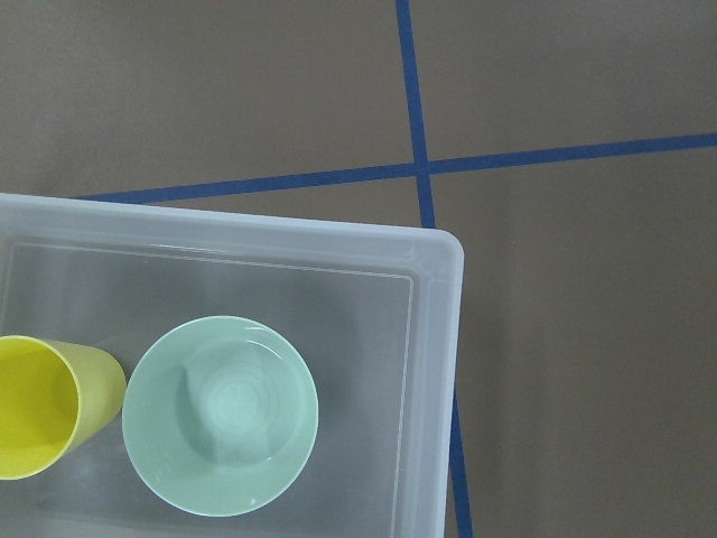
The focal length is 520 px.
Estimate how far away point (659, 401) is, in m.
0.363
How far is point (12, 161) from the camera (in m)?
0.384
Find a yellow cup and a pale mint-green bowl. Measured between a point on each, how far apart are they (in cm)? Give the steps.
Yellow cup: pixel (61, 389), depth ≈ 35.7 cm
Pale mint-green bowl: pixel (220, 414), depth ≈ 36.4 cm
Difference across the image ≈ 10.9 cm
Depth difference = 36.4 - 35.7 = 0.7 cm
Total distance = √(difference across the image² + depth difference²) = √(10.9² + 0.7²) = 10.9 cm
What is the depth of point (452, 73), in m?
0.389
